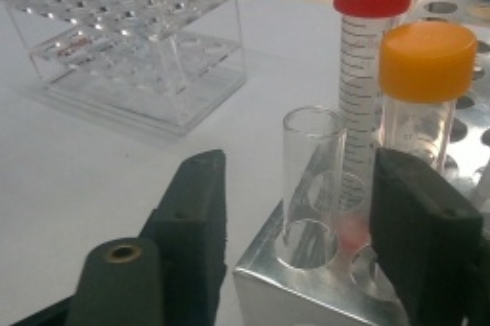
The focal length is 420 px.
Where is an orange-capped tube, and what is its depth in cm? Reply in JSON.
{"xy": [429, 48], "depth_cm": 8.9}
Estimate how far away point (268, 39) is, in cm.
38.8
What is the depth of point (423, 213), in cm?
7.2
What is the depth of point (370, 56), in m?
0.120
